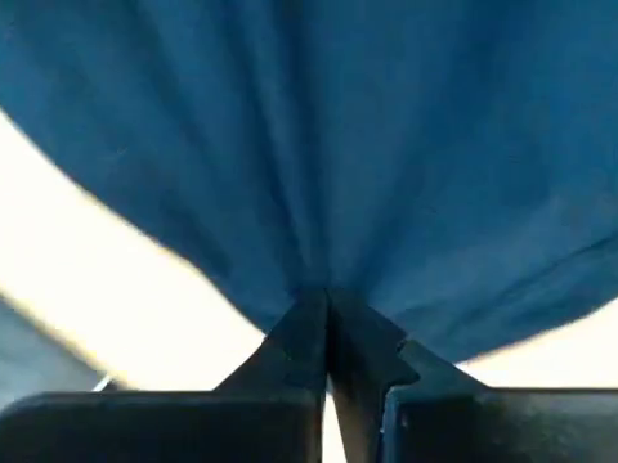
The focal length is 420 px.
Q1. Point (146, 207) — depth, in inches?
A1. 6.0 inches

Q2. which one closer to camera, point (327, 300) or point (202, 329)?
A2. point (327, 300)

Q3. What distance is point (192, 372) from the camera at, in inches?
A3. 8.1 inches

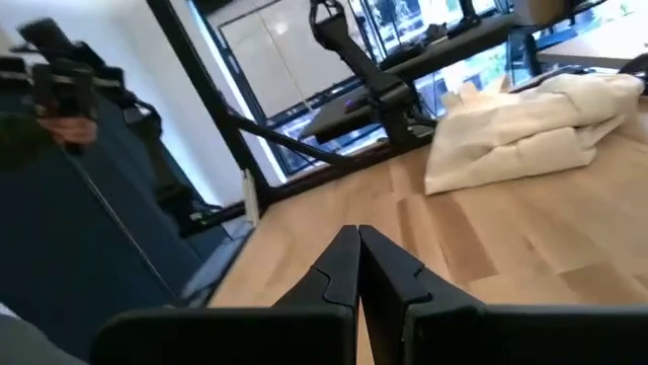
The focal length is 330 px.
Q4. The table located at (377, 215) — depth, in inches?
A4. 21.0 inches

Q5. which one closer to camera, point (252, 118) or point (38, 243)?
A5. point (38, 243)

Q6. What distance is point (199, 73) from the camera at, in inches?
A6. 28.3 inches

